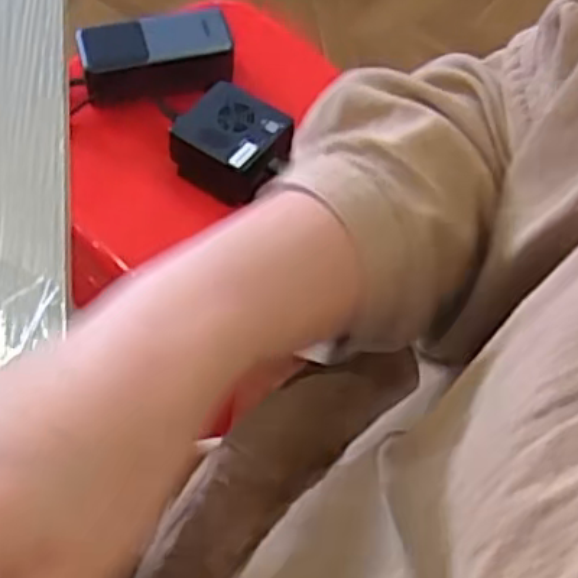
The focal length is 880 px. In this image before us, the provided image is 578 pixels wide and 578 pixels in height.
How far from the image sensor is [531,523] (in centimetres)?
21.3

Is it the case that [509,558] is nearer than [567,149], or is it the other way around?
[509,558]

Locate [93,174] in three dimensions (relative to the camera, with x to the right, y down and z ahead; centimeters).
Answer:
(-15.4, -9.1, 68.5)

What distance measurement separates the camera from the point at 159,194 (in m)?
0.69

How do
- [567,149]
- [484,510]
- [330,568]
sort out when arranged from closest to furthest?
[484,510] → [567,149] → [330,568]

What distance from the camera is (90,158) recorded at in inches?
27.17

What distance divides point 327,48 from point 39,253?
1383 millimetres

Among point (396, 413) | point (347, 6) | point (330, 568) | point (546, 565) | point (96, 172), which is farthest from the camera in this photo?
point (347, 6)

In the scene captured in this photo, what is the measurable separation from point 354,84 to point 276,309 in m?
0.12

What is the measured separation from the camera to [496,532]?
22.0 centimetres

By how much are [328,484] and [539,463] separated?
7.00 inches

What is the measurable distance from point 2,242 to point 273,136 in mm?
354

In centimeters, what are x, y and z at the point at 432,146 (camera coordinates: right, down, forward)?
(5.3, -5.2, 32.2)

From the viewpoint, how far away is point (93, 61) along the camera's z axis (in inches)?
27.36

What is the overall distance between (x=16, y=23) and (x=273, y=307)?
0.738 ft

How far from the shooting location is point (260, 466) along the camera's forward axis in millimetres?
440

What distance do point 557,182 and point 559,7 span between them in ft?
0.21

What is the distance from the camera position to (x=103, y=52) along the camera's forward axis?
2.286 ft

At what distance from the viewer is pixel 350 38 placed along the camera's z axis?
163.2cm

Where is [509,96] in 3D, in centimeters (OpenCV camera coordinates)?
(8.5, -7.4, 33.9)

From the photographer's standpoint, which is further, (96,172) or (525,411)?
(96,172)

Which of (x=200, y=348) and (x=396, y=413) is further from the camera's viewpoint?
(x=396, y=413)

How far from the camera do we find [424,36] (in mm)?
1659
